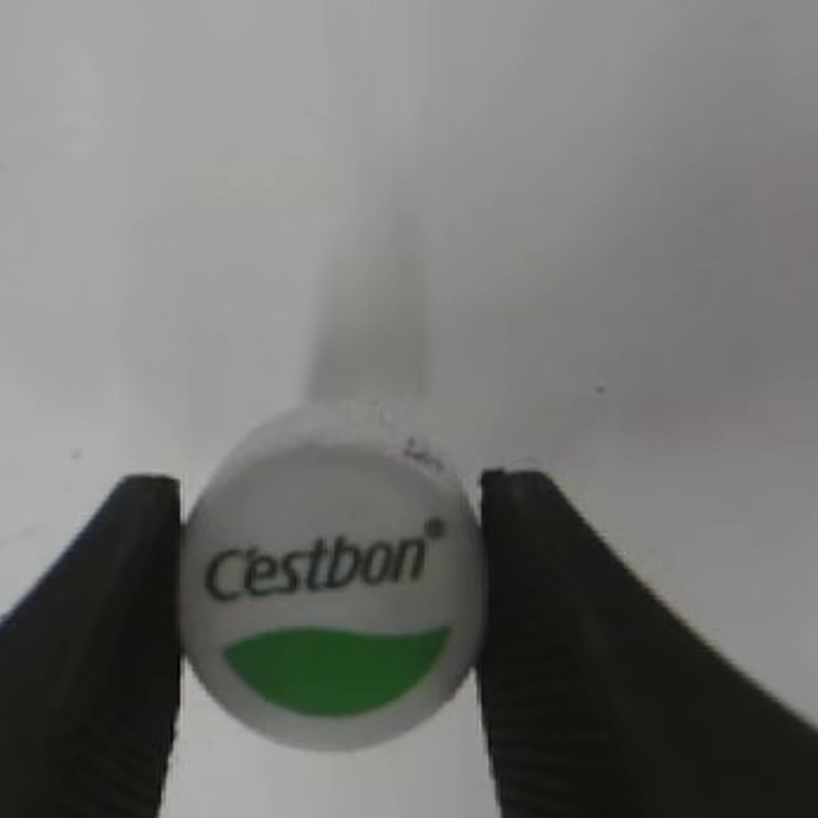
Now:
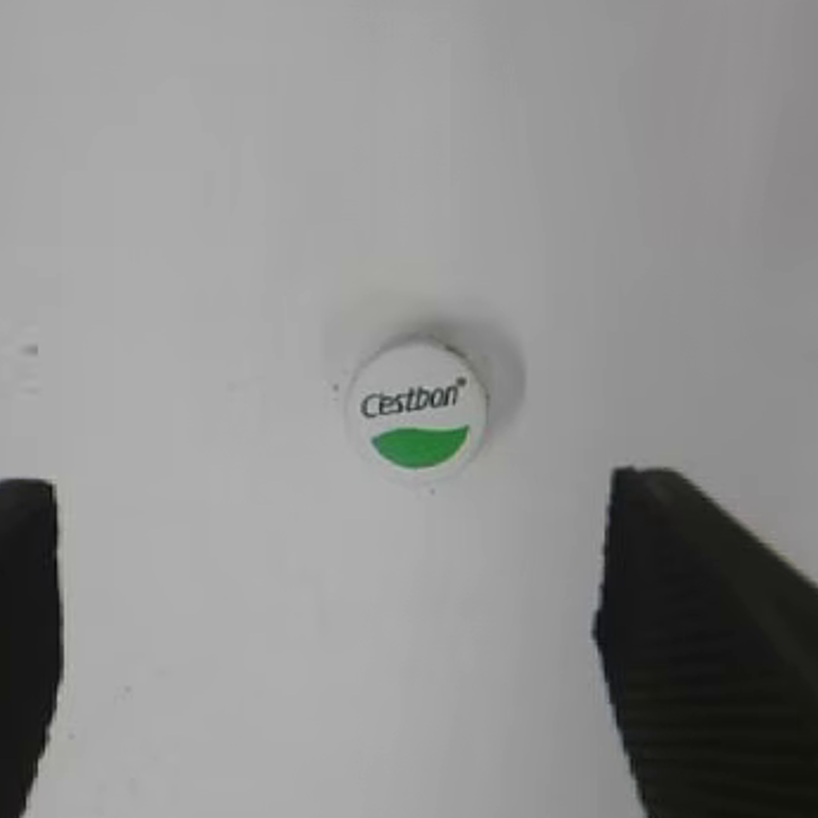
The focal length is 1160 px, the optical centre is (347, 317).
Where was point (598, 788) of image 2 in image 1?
out of view
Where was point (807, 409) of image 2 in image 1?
out of view
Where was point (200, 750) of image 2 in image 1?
out of view
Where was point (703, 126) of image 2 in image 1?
out of view
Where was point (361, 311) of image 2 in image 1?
[230, 392]
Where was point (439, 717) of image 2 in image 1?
out of view
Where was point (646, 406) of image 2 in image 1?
[750, 581]
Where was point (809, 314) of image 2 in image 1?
out of view
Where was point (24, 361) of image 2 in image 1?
out of view
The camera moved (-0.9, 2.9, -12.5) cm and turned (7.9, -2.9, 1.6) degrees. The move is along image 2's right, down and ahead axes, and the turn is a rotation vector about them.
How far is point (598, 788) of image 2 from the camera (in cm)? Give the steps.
Same point in image 1: out of view, so can't triangulate
Depth by eye ≈ 26.3 cm
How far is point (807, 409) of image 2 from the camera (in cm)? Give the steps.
Same point in image 1: out of view, so can't triangulate
Depth by eye ≈ 25.4 cm
